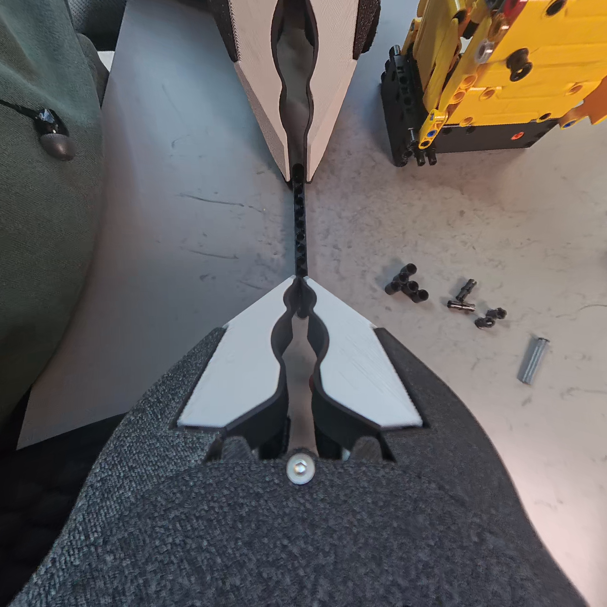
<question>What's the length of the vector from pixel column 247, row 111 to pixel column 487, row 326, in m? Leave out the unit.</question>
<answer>0.219</answer>
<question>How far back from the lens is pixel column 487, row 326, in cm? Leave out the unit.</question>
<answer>15.7</answer>
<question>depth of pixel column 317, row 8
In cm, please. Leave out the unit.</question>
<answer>12.2</answer>
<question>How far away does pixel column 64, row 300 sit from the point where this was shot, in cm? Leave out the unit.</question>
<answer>13.9</answer>
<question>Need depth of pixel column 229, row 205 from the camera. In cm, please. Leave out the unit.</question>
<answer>17.1</answer>
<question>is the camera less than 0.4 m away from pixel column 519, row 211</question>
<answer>yes</answer>
